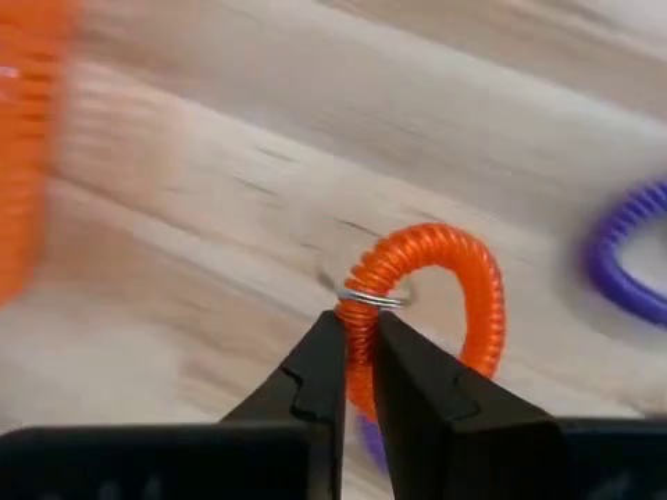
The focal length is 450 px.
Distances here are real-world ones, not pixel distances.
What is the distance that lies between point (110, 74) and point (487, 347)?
0.156 metres

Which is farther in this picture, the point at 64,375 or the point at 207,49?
the point at 64,375

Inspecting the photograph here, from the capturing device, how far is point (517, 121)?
0.475 feet

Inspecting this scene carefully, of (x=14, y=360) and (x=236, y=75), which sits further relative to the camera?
(x=14, y=360)

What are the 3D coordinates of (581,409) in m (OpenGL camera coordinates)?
(0.087, -0.056, -0.162)

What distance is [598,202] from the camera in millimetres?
146

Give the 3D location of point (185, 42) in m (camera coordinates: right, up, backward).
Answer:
(-0.052, 0.072, -0.155)

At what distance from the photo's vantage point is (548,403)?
16.3 centimetres

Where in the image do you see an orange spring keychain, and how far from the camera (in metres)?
(424, 313), 0.163 metres

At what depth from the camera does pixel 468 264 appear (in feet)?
0.342

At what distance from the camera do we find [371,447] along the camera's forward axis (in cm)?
17.8

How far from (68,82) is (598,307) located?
8.04 inches

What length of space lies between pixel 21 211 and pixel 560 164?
191 millimetres

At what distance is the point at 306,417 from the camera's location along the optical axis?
0.059 m

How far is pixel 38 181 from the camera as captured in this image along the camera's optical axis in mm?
169

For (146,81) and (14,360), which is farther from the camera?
(14,360)

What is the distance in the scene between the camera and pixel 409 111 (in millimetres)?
149

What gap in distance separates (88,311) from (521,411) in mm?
178
